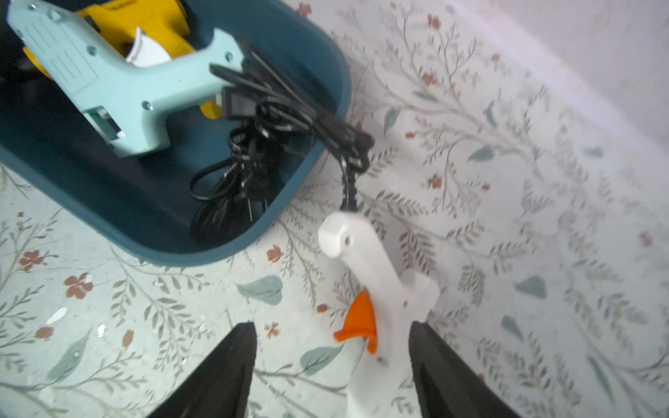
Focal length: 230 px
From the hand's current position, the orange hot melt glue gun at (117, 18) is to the left.
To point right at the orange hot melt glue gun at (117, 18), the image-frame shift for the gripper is up.
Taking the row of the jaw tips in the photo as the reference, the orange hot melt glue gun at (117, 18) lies above it.
